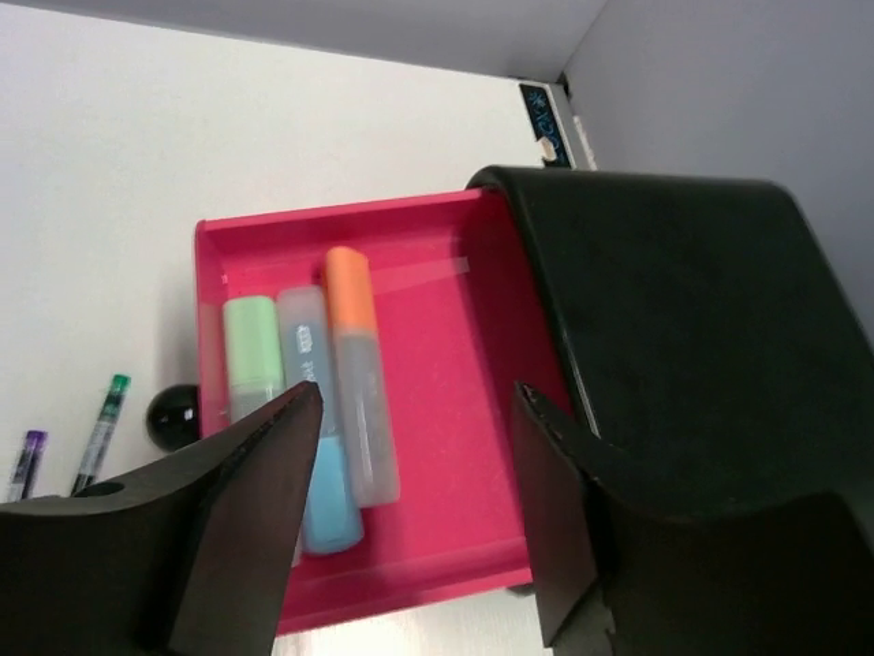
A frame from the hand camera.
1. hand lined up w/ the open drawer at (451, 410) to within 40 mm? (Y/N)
N
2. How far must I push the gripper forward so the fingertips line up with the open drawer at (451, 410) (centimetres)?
4.7
